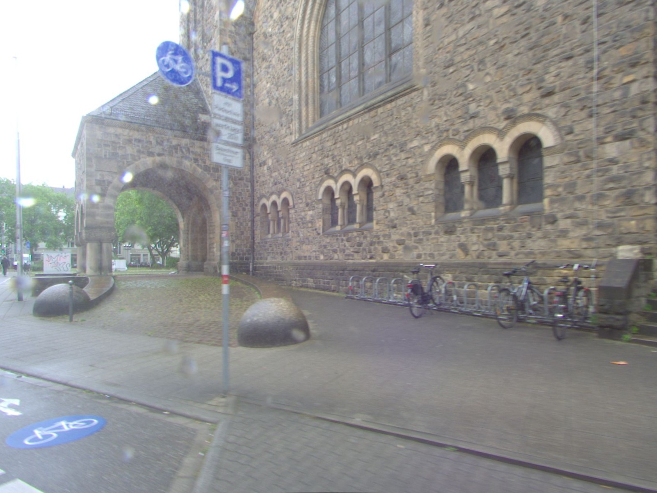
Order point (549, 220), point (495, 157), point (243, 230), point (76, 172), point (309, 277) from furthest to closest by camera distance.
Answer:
point (76, 172)
point (243, 230)
point (309, 277)
point (495, 157)
point (549, 220)

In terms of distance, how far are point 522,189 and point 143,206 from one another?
215ft

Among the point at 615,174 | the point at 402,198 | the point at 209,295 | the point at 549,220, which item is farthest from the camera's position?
the point at 209,295

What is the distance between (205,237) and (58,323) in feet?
46.1

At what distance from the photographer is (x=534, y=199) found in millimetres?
8916

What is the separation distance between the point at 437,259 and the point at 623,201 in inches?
169

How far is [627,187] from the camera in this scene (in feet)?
23.5

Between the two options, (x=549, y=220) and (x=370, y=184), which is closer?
(x=549, y=220)

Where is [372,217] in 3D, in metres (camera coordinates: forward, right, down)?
(13.38, 1.46, -0.90)

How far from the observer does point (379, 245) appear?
1239 cm

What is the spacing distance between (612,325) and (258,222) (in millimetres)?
15549

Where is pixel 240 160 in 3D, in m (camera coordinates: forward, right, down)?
(4.44, -0.96, -0.90)

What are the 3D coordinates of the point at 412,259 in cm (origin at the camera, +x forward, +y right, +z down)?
(1131, 234, 35)

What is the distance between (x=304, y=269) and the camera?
1575 centimetres

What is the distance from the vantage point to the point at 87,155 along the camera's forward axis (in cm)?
1615

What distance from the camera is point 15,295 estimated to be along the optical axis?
591 inches

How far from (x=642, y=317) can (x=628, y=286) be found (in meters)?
0.68

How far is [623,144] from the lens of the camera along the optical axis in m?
7.19

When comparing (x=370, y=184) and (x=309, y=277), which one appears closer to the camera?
(x=370, y=184)

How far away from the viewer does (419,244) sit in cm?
1109

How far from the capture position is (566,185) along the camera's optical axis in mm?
7958

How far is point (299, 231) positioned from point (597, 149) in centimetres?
1081
